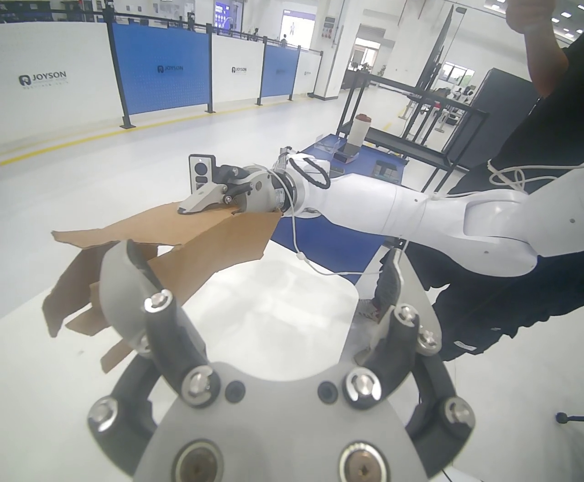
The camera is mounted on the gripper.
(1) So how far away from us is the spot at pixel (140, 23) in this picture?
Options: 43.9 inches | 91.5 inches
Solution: 91.5 inches
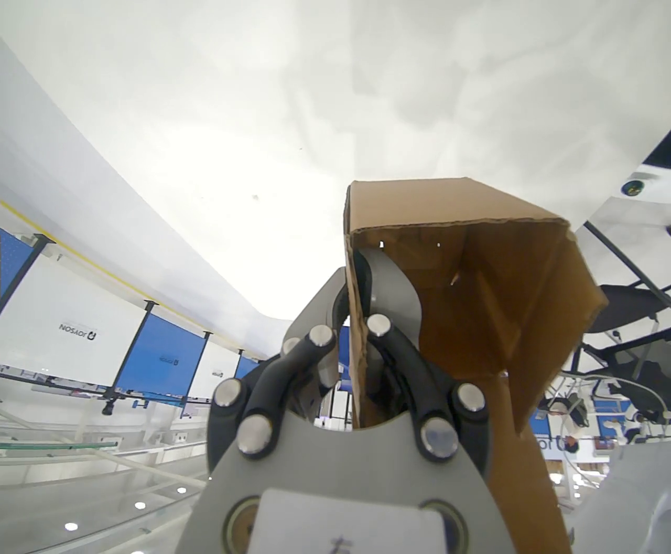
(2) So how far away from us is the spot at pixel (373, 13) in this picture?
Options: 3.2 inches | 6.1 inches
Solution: 6.1 inches
